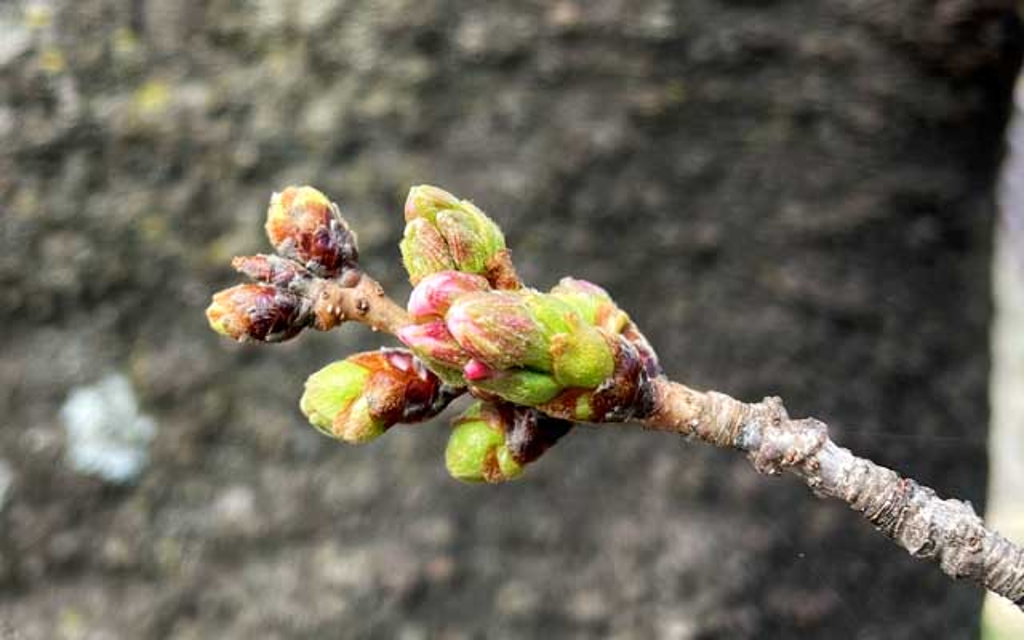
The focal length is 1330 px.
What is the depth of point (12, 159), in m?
0.19
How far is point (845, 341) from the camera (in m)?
0.22
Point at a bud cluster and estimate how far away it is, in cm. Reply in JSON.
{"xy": [440, 333], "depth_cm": 8.0}
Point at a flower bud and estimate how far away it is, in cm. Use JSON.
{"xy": [372, 394], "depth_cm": 8.5}
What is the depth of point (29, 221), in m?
0.19
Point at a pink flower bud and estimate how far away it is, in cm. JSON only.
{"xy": [500, 330], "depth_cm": 7.7}
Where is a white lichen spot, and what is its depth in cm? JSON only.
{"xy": [108, 431], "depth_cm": 19.5}
